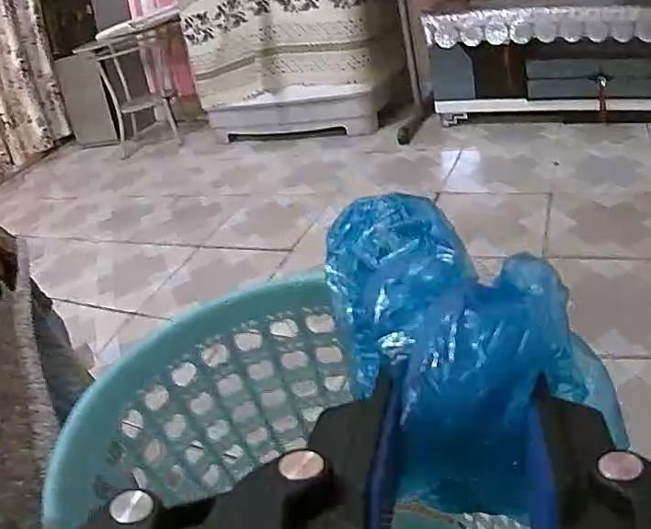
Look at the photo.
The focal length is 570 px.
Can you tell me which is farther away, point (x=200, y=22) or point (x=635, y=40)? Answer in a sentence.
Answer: Point (x=200, y=22) is further.
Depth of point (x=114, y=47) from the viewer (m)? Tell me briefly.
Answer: Estimated at 2.44 meters.
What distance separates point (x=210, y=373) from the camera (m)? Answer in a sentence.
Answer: Point (x=210, y=373) sits about 0.34 meters away.
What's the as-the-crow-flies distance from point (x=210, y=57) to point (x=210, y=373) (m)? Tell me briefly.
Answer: About 1.93 meters, straight-line.
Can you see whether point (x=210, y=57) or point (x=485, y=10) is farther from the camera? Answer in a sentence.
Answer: That's point (x=210, y=57).
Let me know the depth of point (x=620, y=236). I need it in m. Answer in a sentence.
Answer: I'd say 1.12 meters.
